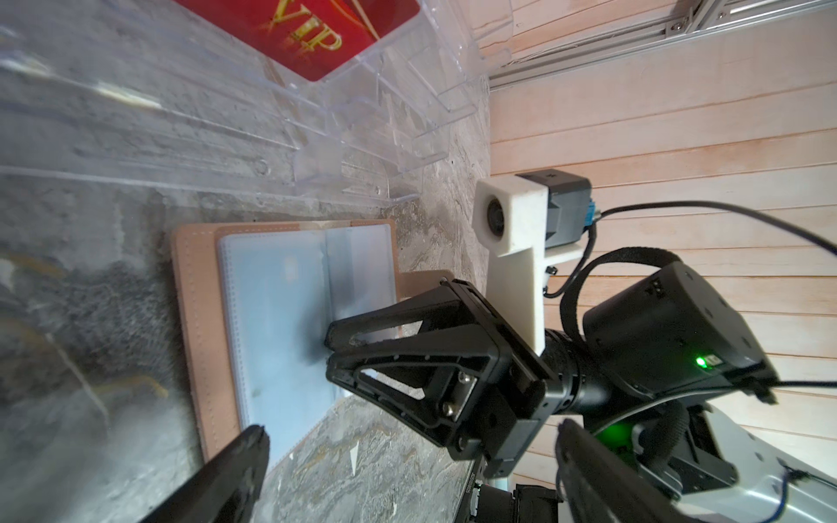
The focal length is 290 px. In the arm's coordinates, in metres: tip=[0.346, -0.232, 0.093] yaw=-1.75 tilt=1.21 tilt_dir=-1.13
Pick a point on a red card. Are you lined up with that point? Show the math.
Red card: at (312, 35)
Going straight down, the gripper lands at: (256, 401)
Gap right in the picture ~ -0.020 m, ignoring height (the point only appears right of the landing spot because of the viewpoint)
Gap up in the picture ~ 0.126 m
Picture right, in the arm's axes = (cos(yaw), sin(yaw)) = (cos(-1.75), sin(-1.75)) = (-0.178, -0.984)
Picture up, in the arm's axes = (-sin(yaw), cos(yaw)) = (0.984, -0.178)
Move = gap right * picture right + gap up * picture up = -0.020 * (-0.178, -0.984) + 0.126 * (0.984, -0.178) = (0.128, -0.003) m
Target = tip + move = (0.346, -0.232) + (0.128, -0.003) = (0.474, -0.235) m
Length of the move = sqrt(0.128**2 + (-0.003)**2) = 0.128 m
Lined up (within 0.02 m)? 0.128 >= 0.02, so no
